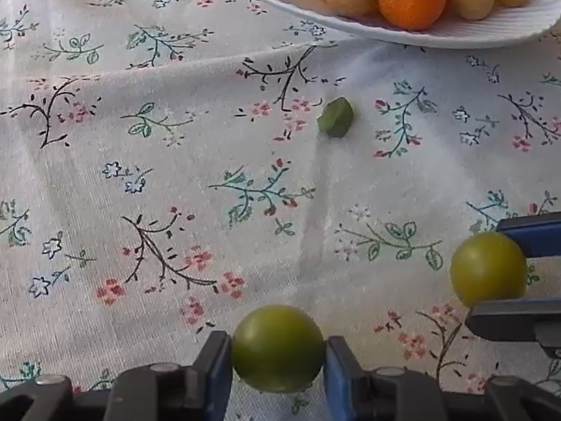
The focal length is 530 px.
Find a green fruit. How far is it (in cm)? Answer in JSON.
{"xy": [278, 342], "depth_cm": 14.9}
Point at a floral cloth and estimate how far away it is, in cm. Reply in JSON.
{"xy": [70, 173], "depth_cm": 22.2}
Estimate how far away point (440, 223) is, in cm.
21.3
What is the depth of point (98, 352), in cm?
17.2
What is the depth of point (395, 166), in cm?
23.2
